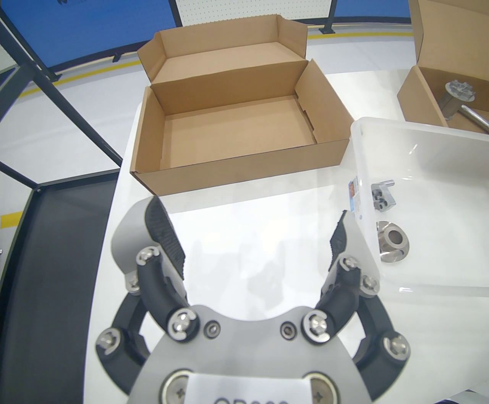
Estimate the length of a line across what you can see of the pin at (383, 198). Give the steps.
Actual size ≈ 4.2 cm
Edge pixels: (381, 182), (386, 211)
Apparent size = √((386 − 381)² + (211 − 182)²) = 29 px
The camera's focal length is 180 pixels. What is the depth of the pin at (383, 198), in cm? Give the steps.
Depth = focal length × actual size / apparent size = 180 × 4.2 / 29 = 26.1 cm
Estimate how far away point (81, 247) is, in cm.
47.4
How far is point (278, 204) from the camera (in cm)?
27.8
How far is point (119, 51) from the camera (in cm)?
135.5
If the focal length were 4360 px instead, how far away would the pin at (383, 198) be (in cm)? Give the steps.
Depth = focal length × actual size / apparent size = 4360 × 4.2 / 29 = 631.4 cm
